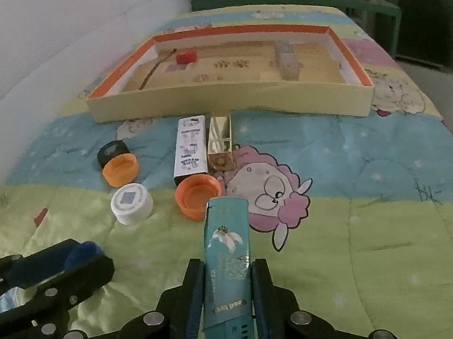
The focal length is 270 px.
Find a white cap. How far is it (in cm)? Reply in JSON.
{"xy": [131, 203], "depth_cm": 17.7}
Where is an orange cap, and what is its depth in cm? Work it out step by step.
Position in the image: (194, 191)
Opposite edges: (182, 213), (210, 175)
Size in pixels = √((210 - 182)² + (213 - 175)²) = 47 px
True size ≈ 3.2 cm
Distance = focal length × true size / size in pixels = 270 × 3.2 / 47 = 18.4 cm
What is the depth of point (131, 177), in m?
0.203
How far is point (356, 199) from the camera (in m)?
0.171
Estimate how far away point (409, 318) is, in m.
0.114
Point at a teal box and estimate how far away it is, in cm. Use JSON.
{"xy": [228, 322], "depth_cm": 10.7}
